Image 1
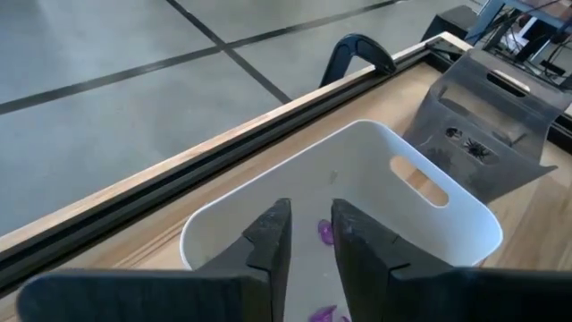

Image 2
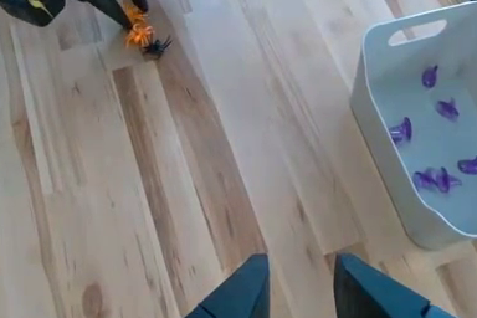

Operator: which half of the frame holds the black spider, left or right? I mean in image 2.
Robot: left
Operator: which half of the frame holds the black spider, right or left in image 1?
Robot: right
